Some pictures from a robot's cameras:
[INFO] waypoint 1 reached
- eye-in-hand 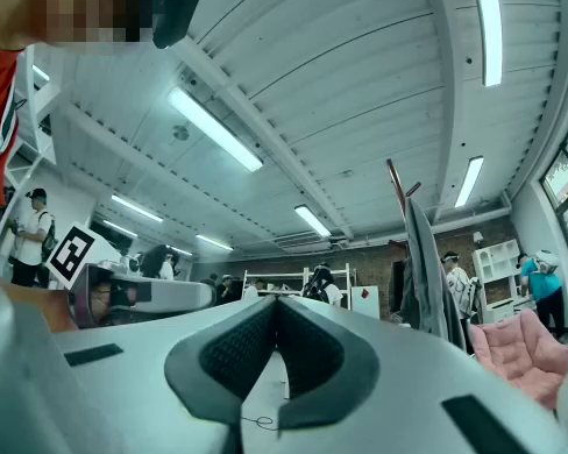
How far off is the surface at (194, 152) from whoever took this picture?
I'd estimate 8.0 ft.
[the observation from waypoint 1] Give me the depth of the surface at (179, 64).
It's 4.0 ft away.
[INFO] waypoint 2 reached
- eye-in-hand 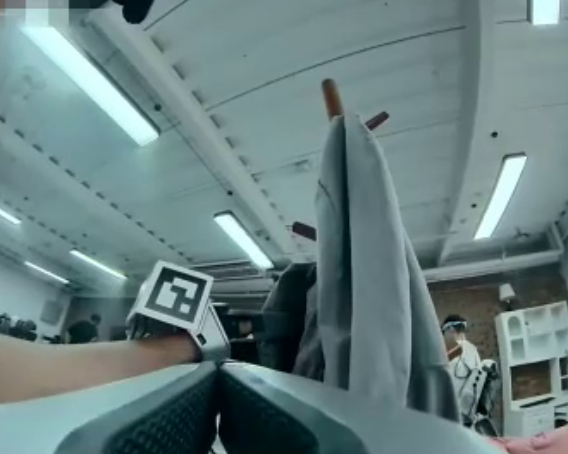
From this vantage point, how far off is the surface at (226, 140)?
Looks like 7.6 ft.
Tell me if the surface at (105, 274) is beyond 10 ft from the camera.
Yes
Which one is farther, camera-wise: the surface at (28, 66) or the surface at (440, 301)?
The surface at (440, 301) is the more distant one.
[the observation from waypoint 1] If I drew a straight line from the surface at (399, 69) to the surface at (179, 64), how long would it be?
I'd say 7.7 ft.
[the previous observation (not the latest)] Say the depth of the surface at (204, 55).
Depth: 3.7 ft.
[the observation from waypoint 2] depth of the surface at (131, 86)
About 5.8 ft.
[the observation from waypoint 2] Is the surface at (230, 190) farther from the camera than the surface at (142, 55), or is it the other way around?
The farther one is the surface at (230, 190).
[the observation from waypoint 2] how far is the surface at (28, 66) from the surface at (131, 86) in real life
My estimate is 3.6 ft.
